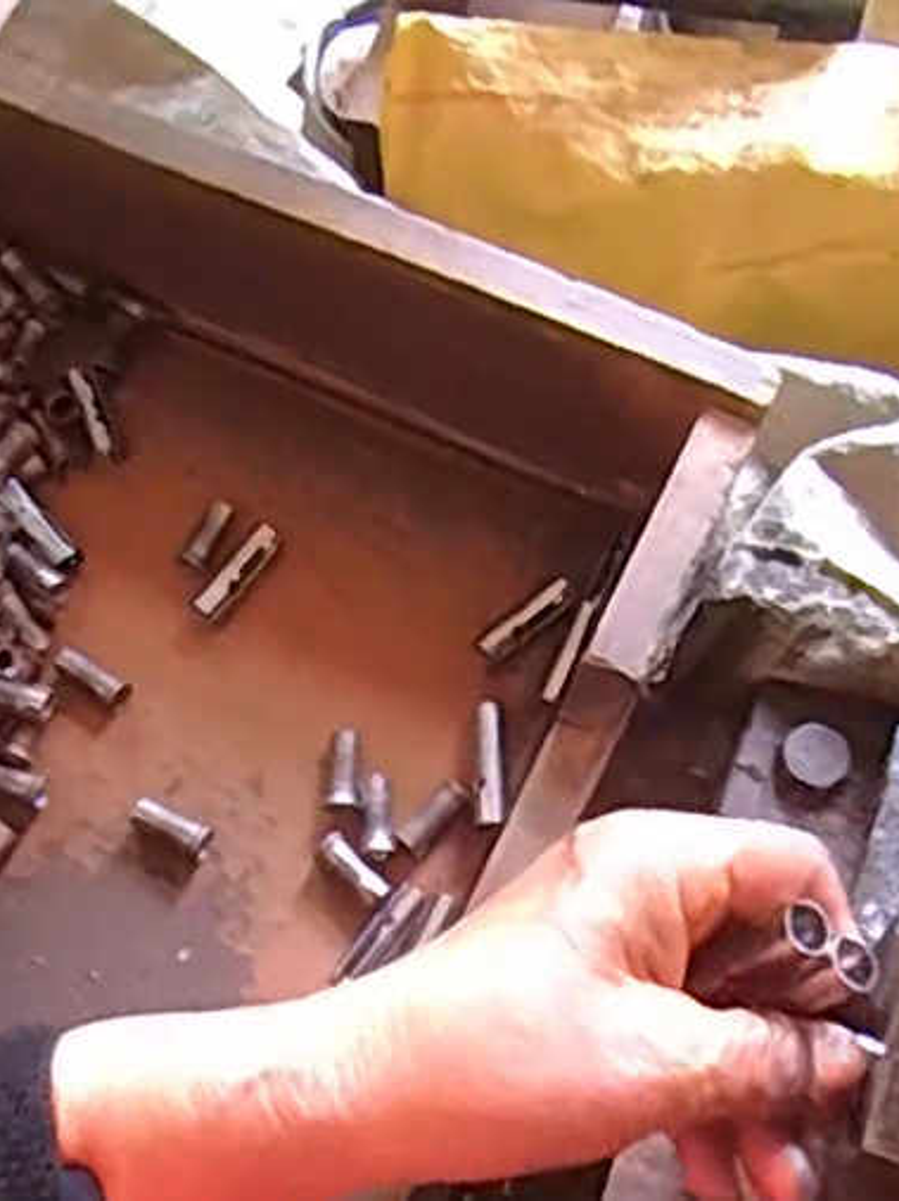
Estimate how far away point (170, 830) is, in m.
0.43
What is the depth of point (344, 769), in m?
0.44
